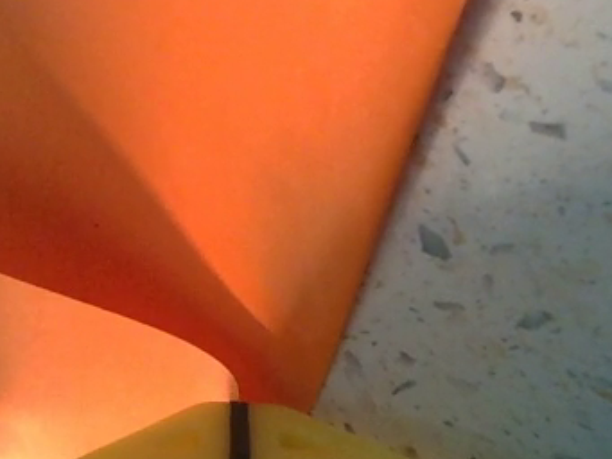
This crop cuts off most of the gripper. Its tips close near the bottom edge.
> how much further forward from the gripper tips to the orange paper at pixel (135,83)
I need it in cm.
2.7 cm
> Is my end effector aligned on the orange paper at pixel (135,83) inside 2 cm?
no
